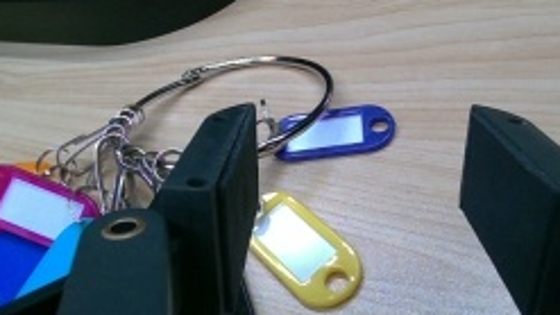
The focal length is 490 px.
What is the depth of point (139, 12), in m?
0.26
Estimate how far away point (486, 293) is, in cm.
13.2
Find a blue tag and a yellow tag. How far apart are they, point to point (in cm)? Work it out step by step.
Blue tag: at (352, 130), depth ≈ 18.0 cm
Yellow tag: at (300, 248), depth ≈ 15.0 cm
Offset in the image plane ≈ 4.0 cm
Depth offset = 18.0 − 15.0 = 3.0 cm
Total distance = √(offset in the image plane² + depth offset²) = √(4.0² + 3.0²) = 5.0 cm
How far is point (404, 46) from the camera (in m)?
0.22
